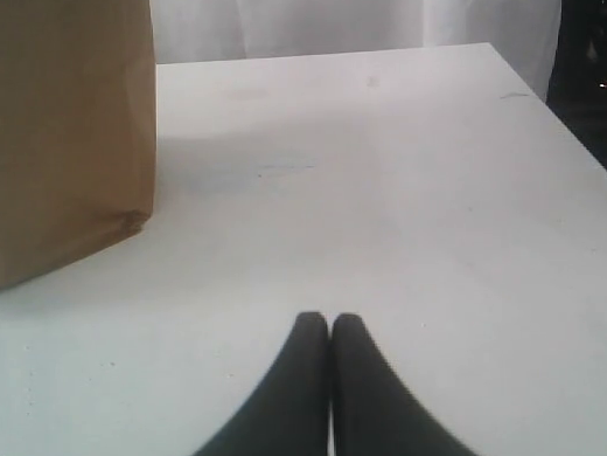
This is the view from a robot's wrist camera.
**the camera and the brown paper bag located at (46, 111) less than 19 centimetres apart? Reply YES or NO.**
NO

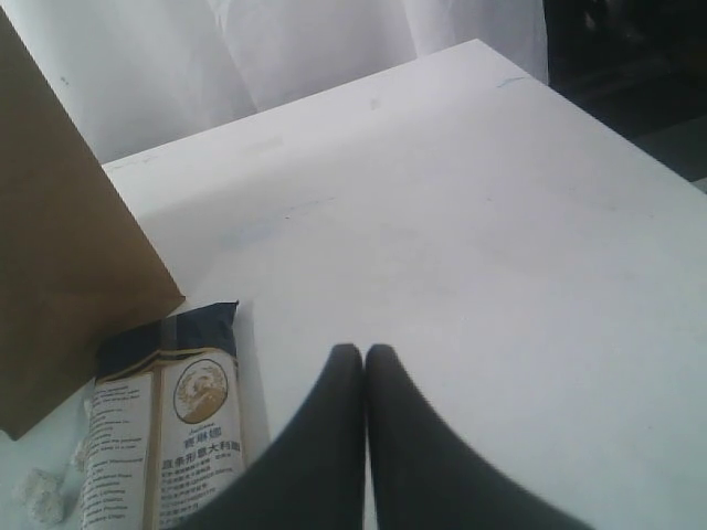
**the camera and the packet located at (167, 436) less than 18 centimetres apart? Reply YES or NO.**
NO

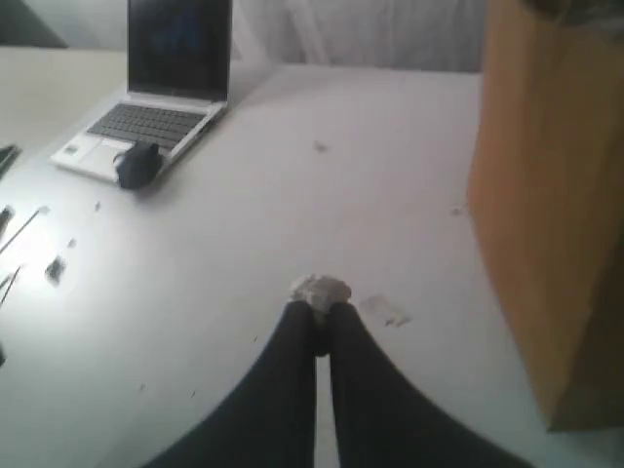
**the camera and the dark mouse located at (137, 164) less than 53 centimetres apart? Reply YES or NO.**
NO

